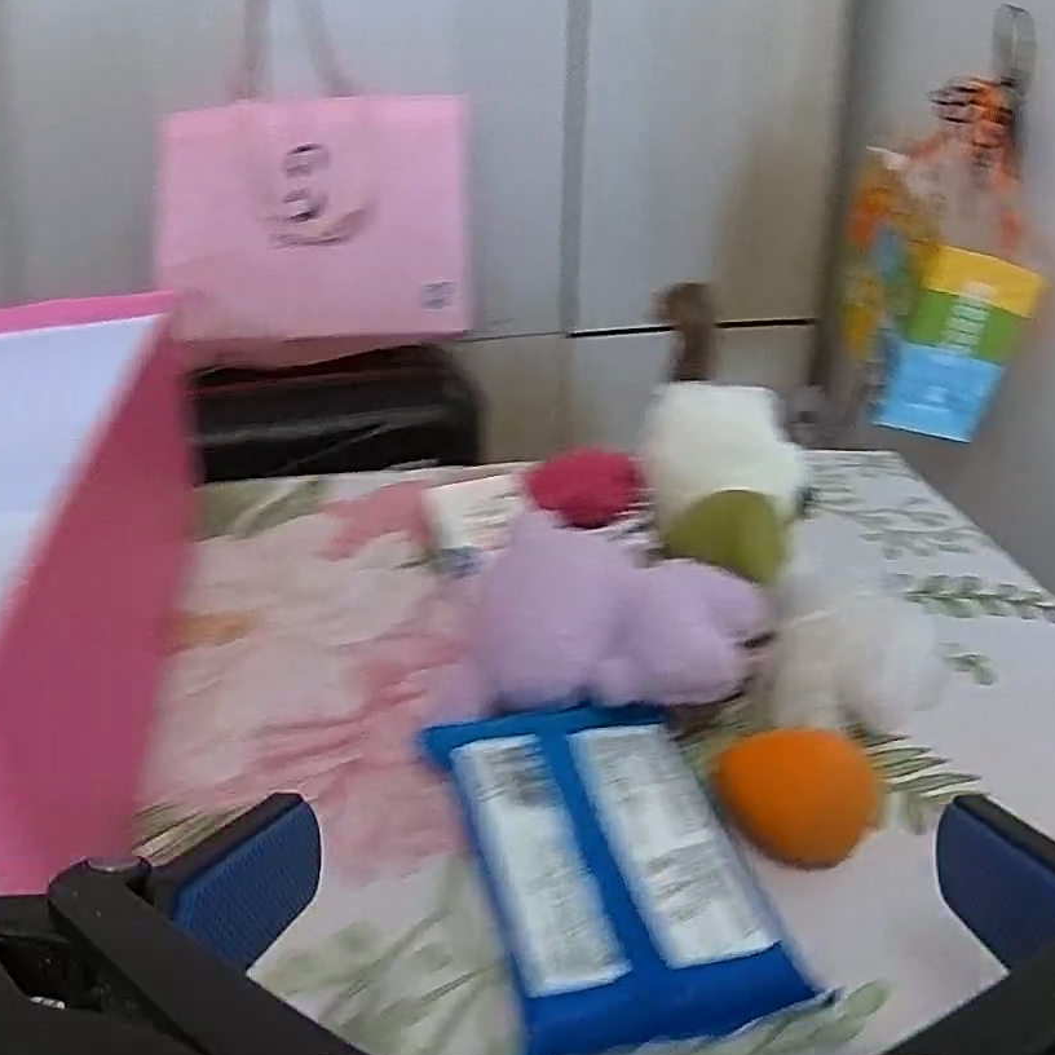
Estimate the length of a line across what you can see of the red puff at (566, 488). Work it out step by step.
Physical size ≈ 5.2 cm
Edge pixels: (525, 488), (641, 488)
Apparent size = 641 - 525 = 116 px
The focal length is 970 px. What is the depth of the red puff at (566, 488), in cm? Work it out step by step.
Depth = focal length · physical size / apparent size = 970 · 5.2 / 116 = 43.5 cm
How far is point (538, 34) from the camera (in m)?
0.945
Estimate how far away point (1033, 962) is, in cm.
7.5
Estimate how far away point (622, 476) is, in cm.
41.3
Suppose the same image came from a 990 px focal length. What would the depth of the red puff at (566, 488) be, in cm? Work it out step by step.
Depth = focal length · physical size / apparent size = 990 · 5.2 / 116 = 44.4 cm
